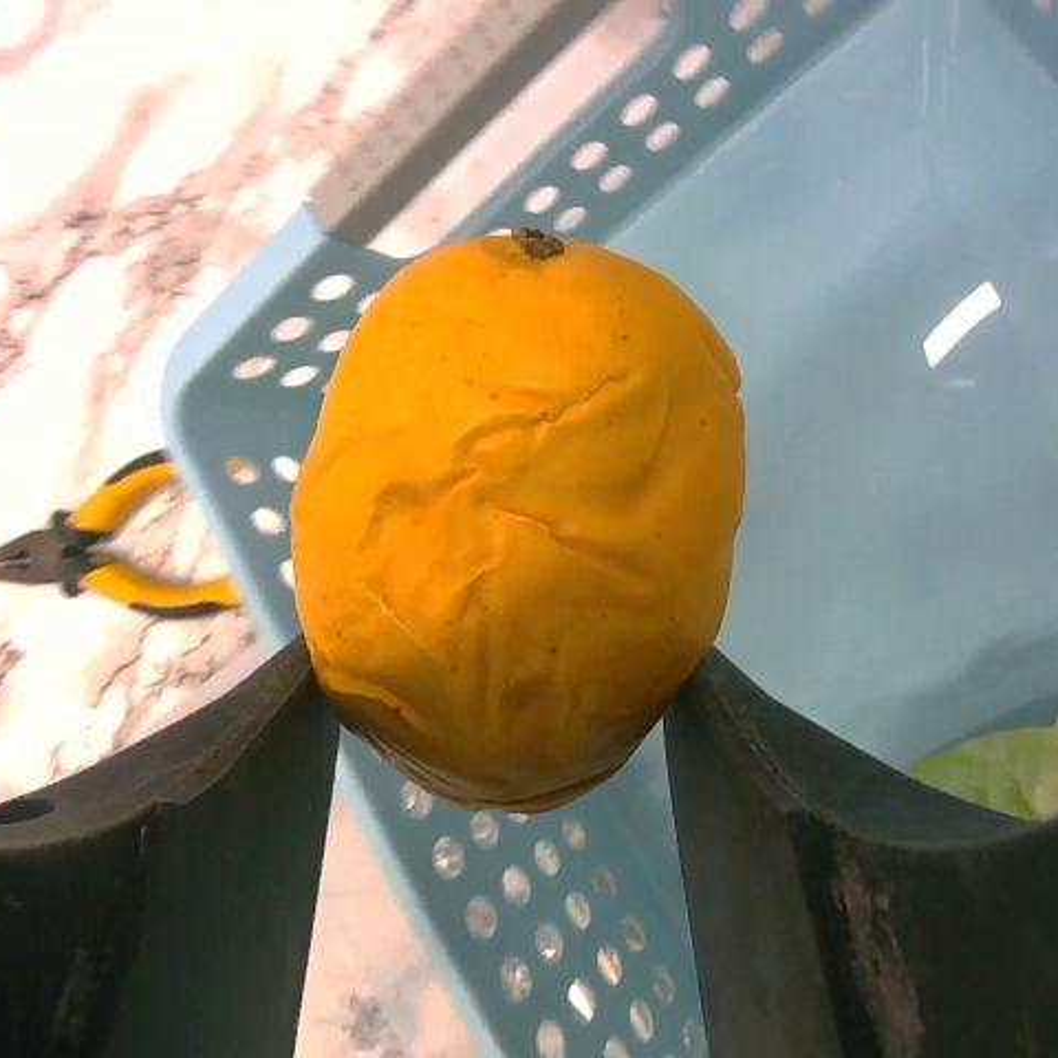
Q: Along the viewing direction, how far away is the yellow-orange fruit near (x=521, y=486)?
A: 0.099 meters
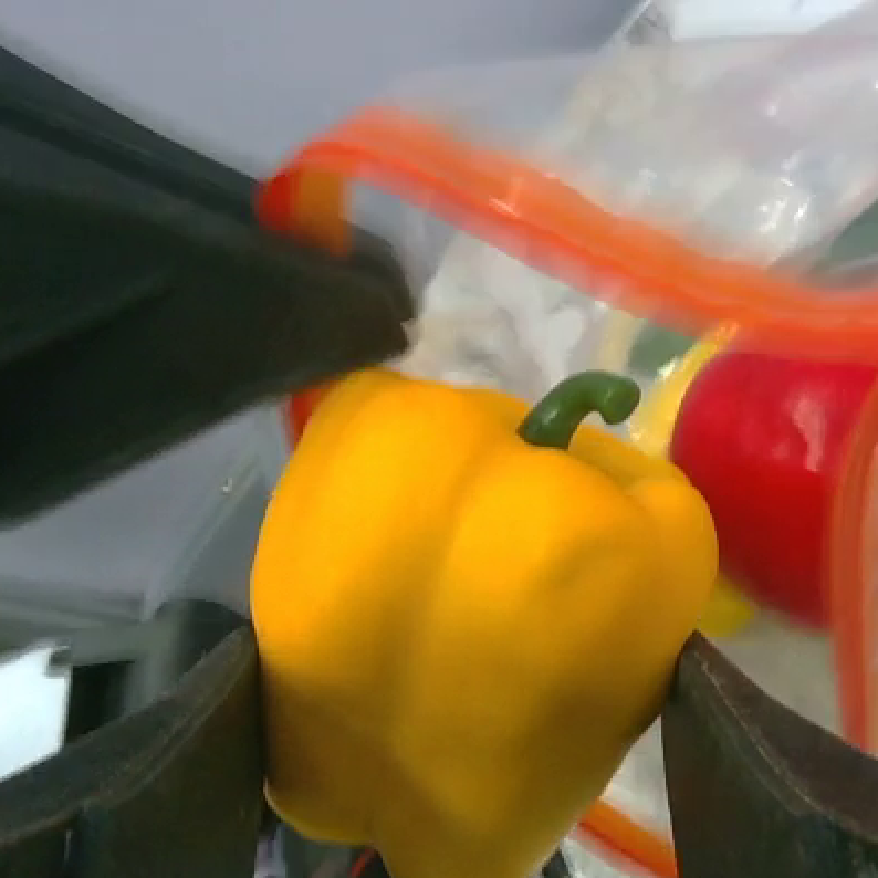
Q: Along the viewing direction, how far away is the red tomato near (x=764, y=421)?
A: 0.161 meters
